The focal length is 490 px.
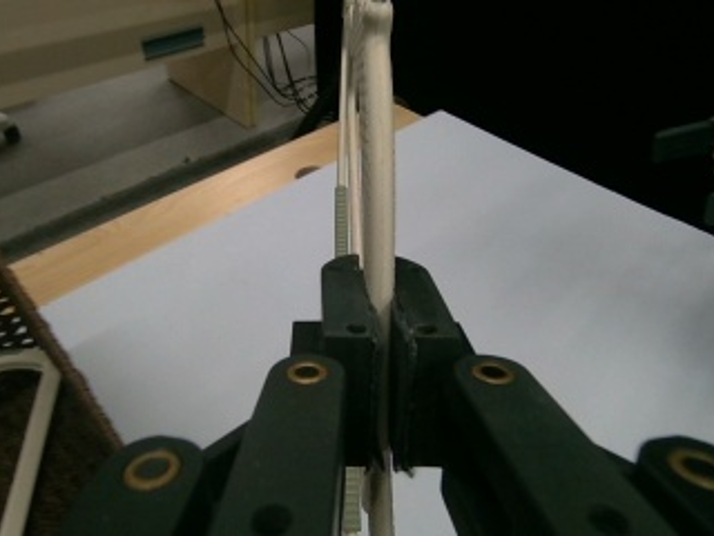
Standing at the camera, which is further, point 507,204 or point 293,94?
point 293,94

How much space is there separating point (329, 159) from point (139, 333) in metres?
0.36

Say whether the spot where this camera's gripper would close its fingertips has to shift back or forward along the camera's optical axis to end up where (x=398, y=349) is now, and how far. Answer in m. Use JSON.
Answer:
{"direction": "back", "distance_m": 0.030}

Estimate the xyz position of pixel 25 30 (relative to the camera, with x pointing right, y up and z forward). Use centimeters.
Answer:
(-83.0, 59.7, 114.3)

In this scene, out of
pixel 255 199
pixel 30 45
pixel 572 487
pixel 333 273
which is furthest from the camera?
pixel 30 45

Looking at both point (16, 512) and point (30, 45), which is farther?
point (30, 45)

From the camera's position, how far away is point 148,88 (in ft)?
6.54

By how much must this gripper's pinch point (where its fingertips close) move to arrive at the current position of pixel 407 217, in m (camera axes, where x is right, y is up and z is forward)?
(0.055, 0.064, 0.440)

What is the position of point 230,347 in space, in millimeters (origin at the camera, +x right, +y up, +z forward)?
(-107, -67, 403)

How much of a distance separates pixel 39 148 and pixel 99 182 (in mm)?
326

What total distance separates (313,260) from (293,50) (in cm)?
174.4

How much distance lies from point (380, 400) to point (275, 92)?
79.04 inches

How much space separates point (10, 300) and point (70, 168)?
1458mm

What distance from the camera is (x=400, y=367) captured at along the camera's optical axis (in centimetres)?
8.3

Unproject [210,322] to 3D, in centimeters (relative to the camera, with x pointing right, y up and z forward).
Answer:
(-12.9, -4.8, 41.9)

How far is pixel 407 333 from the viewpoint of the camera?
8.1 cm

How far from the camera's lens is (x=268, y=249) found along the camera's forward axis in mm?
495

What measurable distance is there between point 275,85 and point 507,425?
6.629 ft

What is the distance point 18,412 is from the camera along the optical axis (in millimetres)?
334

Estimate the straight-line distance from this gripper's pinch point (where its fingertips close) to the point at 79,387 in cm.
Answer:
18.9

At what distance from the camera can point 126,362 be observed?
380mm

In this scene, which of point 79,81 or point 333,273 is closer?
point 333,273

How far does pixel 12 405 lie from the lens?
0.34 meters

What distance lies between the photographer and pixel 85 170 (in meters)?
1.54

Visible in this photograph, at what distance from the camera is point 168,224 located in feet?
1.75

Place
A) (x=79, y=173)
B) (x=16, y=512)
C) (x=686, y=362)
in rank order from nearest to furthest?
(x=16, y=512) → (x=686, y=362) → (x=79, y=173)

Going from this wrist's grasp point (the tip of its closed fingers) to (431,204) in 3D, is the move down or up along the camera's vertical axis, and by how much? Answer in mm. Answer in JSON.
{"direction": "up", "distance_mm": 82}
